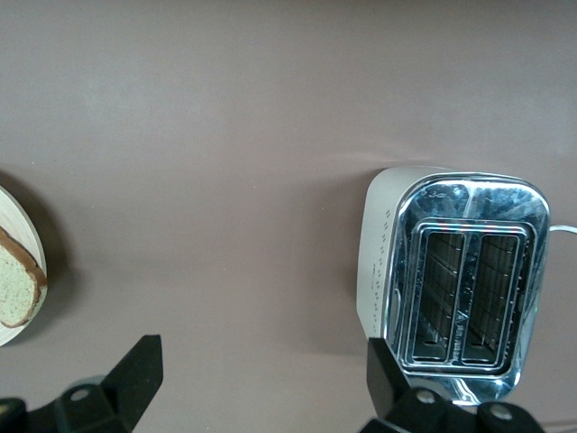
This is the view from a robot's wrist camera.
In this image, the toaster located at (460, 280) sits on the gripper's right.
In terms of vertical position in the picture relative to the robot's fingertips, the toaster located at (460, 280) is further up.
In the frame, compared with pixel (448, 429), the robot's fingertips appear higher.
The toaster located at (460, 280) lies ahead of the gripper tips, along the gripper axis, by 181 mm.
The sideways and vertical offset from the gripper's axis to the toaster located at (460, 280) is 183 mm right and 25 mm down.
